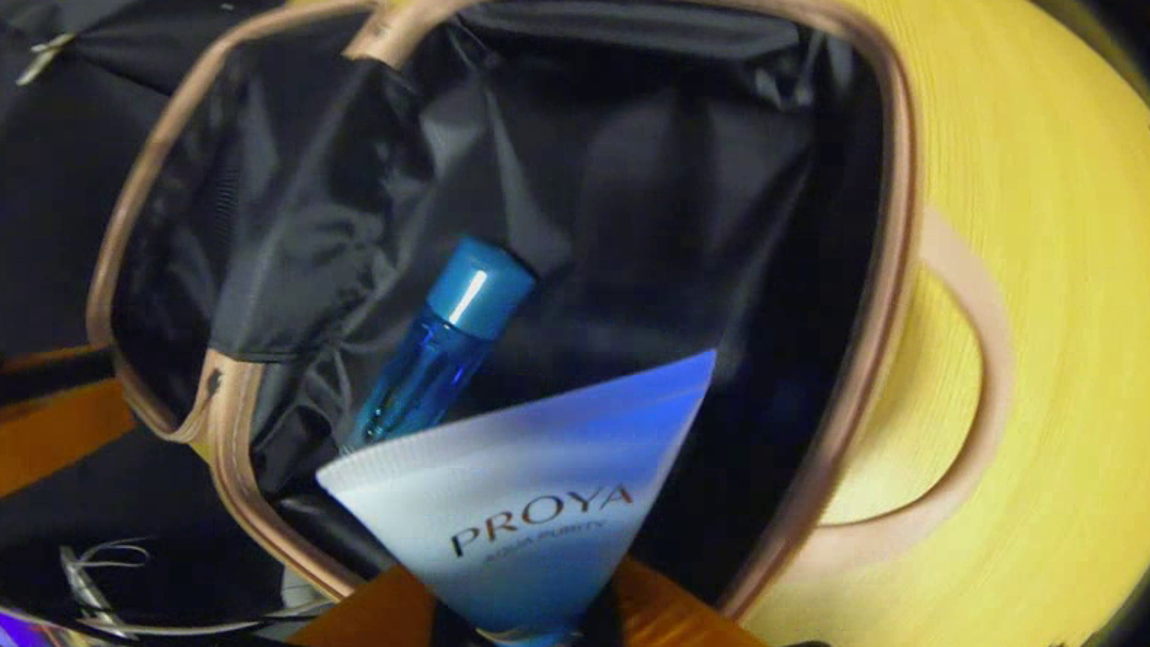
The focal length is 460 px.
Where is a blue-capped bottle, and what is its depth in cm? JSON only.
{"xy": [481, 287], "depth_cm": 18.4}
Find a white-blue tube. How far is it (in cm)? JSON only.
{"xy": [500, 497], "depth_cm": 7.7}
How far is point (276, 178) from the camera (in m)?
0.175
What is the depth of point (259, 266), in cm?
16.9
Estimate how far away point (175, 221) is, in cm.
24.3
